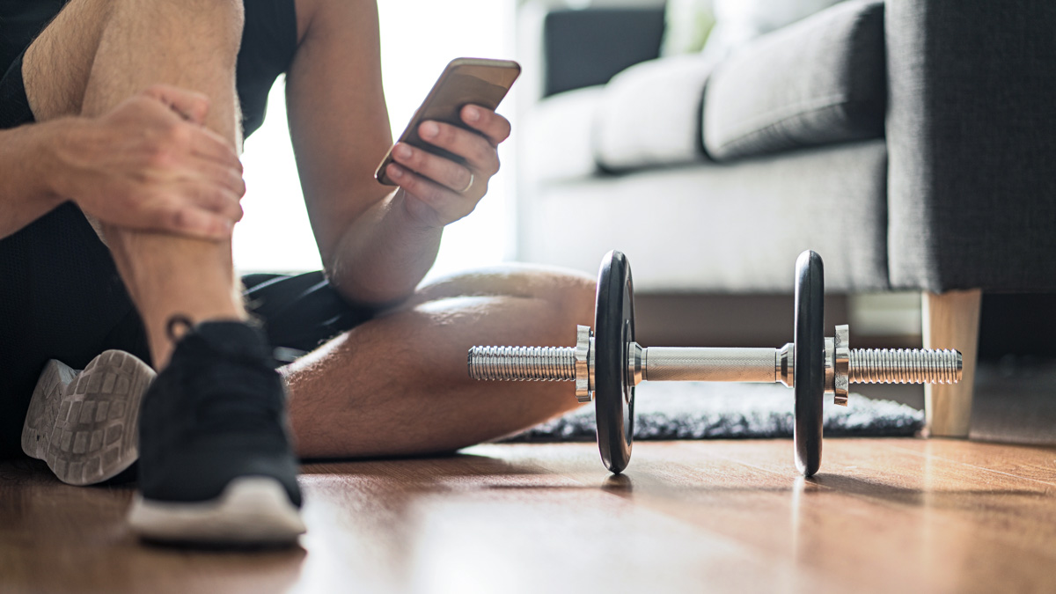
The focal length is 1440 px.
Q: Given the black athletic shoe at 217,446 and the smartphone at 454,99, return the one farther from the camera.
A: The smartphone.
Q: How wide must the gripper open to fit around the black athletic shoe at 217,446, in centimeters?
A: 9.0 cm.
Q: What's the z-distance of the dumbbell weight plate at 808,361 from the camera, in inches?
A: 41.8 in.
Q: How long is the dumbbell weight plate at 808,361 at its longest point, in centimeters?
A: 16.6 cm.
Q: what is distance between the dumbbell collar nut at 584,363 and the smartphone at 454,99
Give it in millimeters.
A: 231 mm.
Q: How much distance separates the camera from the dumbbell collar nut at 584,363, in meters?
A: 1.111 m.
